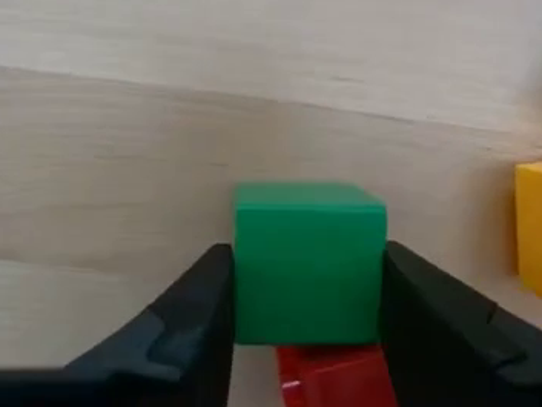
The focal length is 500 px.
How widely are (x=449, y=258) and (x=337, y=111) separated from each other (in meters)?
0.050

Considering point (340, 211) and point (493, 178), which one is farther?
point (493, 178)

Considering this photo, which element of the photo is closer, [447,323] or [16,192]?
[447,323]

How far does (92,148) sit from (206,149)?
0.092 ft

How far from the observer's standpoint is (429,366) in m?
0.081

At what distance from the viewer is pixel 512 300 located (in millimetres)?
137

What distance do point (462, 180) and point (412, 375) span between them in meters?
0.061

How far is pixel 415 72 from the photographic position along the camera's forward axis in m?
0.124

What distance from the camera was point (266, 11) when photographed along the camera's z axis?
0.390 ft

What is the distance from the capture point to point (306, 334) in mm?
99

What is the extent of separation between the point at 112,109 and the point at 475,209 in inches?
3.80

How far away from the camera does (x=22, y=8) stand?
115 mm

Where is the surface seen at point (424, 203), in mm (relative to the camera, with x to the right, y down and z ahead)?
(40, 0, 131)

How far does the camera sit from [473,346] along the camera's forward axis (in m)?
0.066

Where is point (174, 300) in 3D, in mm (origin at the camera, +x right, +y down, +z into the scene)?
(-14, 14, 75)

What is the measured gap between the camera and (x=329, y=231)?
9.5 cm

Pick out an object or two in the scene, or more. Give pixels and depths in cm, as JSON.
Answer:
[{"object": "red block", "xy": [335, 380], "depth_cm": 10.2}, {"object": "green block", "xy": [307, 261], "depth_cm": 9.6}]

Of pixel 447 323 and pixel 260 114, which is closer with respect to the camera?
pixel 447 323
